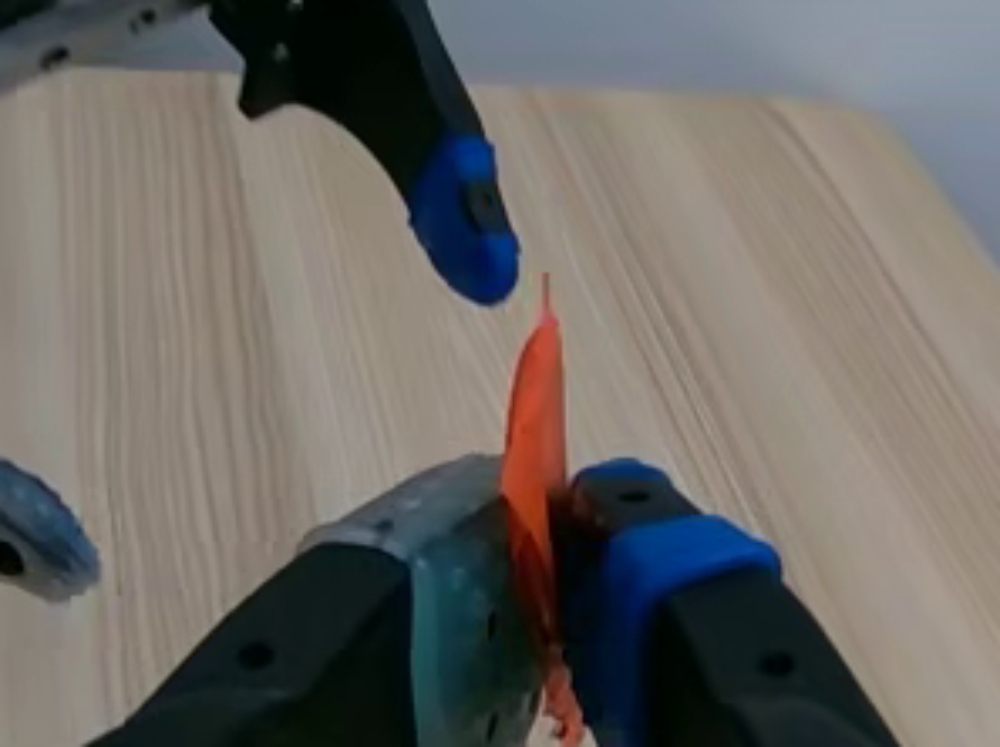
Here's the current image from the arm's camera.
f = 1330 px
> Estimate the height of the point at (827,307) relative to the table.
0.0 centimeters
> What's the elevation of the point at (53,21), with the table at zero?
24.9 centimeters
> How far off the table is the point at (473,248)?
22.9 centimeters
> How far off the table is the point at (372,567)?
30.7 centimeters
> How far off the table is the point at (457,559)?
30.2 centimeters
